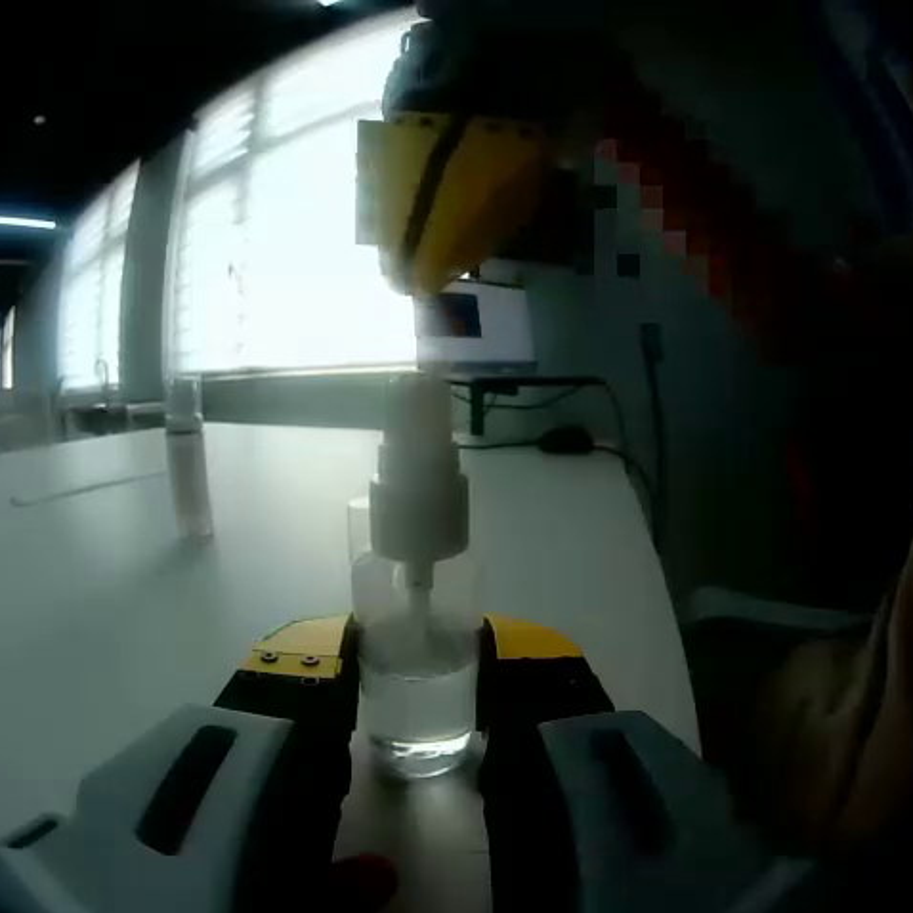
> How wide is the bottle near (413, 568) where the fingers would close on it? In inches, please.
Something like 1.2 inches.
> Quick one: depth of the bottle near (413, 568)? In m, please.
0.085 metres, roughly.
